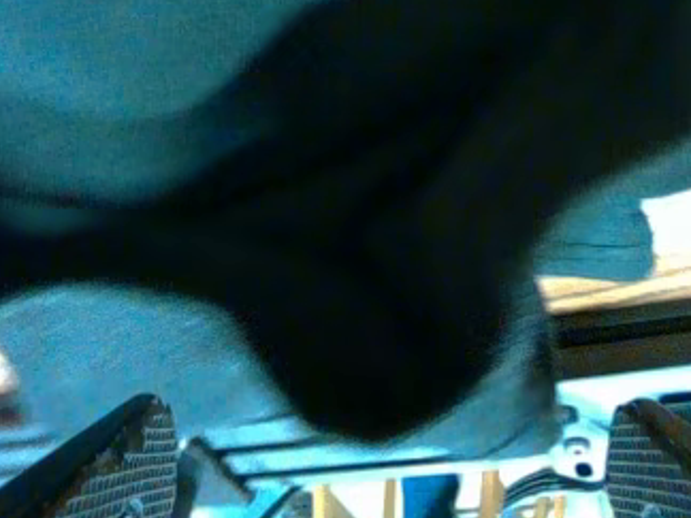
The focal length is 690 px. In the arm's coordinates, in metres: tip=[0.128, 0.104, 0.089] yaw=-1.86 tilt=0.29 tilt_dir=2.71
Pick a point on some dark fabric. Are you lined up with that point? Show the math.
Dark fabric: at (442, 75)
Where the gripper would land: (409, 81)
Offset right in the picture ≈ 0.008 m
Offset up in the picture ≈ 0.002 m
Picture right, in the arm's axes = (cos(yaw), sin(yaw)) = (cos(-1.86), sin(-1.86)) = (-0.285, -0.958)
Picture up, in the arm's axes = (-sin(yaw), cos(yaw)) = (0.958, -0.285)
Move = offset right × picture right + offset up × picture up = 0.008 × (-0.285, -0.958) + 0.002 × (0.958, -0.285) = (0.000, -0.008) m
Goal = tip + move = (0.128, 0.104) + (0.000, -0.008) = (0.128, 0.096) m
Distance to move = √(0.000² + (-0.008)²) = 0.008 m
Lined up (within 0.02 m)? 0.008 < 0.02, so yes
